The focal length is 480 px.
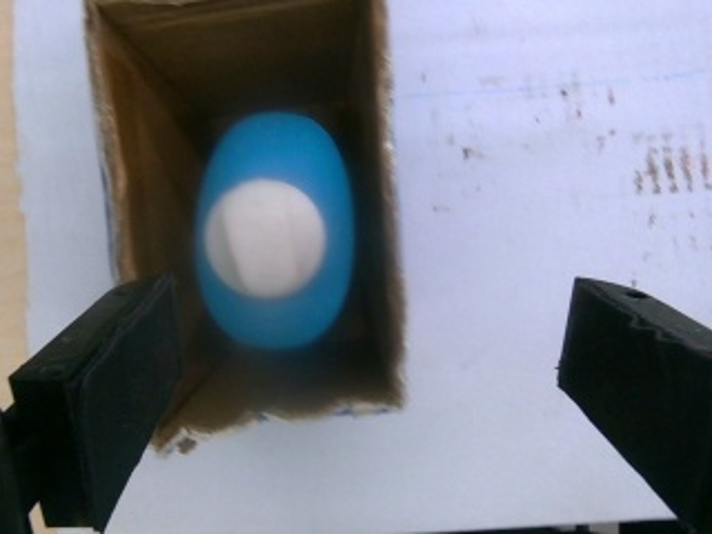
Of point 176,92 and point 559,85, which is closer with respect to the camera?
point 176,92

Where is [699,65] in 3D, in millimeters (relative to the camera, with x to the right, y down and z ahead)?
(230, -135, 340)

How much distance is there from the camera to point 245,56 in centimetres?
21.4

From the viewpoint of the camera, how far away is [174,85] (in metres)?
0.229

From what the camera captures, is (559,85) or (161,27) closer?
(161,27)

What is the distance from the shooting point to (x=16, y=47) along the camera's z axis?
0.303 m

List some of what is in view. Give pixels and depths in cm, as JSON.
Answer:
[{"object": "blue bottle", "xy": [277, 261], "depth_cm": 12.6}, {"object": "white mat", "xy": [561, 156], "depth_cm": 33.5}]

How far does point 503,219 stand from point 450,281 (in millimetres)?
55

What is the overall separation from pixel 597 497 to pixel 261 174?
1.098 ft

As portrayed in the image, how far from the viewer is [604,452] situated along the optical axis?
1.126ft

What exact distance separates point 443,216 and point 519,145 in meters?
0.070

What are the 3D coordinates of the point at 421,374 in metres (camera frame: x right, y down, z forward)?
(0.044, 0.074, 0.333)

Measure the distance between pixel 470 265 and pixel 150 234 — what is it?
21.8 cm

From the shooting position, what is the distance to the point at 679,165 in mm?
340

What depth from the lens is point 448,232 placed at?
332 millimetres

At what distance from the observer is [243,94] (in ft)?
0.848

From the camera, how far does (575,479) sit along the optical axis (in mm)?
342
